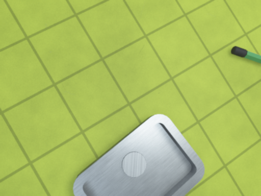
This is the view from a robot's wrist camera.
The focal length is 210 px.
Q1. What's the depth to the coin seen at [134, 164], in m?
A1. About 0.187 meters

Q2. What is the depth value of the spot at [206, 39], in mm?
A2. About 220 millimeters

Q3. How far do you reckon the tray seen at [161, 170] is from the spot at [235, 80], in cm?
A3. About 11.8 centimeters

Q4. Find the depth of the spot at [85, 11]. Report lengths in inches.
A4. About 8.0 inches

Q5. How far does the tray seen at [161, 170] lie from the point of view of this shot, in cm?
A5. About 19.2 centimeters

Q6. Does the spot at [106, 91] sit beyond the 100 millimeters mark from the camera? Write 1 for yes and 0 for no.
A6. 1

